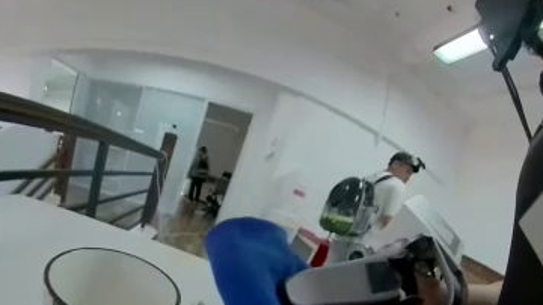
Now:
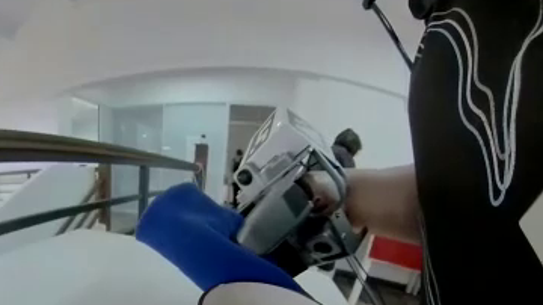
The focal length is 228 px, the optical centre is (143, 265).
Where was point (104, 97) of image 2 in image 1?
[86, 66]
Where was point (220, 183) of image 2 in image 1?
[184, 176]
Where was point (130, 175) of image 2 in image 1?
[92, 150]
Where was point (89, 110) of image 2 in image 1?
[67, 76]
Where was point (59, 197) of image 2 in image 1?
[17, 158]
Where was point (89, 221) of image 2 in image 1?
[45, 189]
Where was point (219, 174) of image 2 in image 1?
[184, 167]
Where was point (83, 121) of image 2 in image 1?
[58, 86]
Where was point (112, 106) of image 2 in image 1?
[92, 77]
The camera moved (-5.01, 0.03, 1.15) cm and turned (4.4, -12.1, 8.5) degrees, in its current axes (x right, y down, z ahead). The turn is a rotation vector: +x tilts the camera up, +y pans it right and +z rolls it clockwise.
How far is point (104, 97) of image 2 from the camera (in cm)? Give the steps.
In image 1: (86, 66)
Lens distortion: too large to triangulate
Depth: about 404.7 cm
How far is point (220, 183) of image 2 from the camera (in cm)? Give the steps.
In image 1: (184, 176)
Lens distortion: small
With the camera's turn undone = (184, 176) rotated by (-4.4, 12.1, -8.5) degrees = (221, 183)
Disparity in x = 221 - 220 = 1 px, too small to triangulate
Depth: about 462.5 cm
